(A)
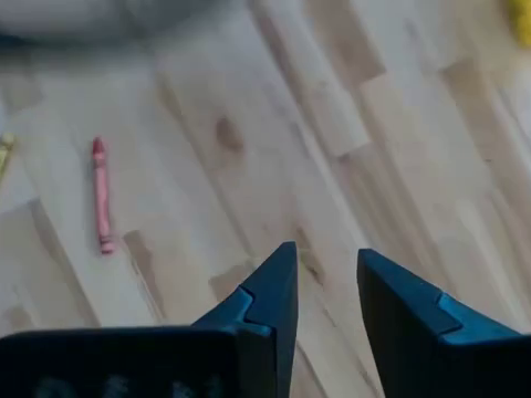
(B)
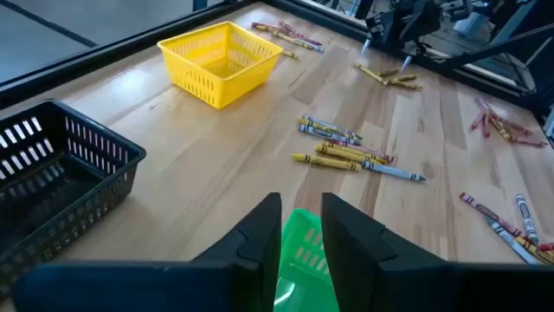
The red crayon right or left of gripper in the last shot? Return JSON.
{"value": "right"}
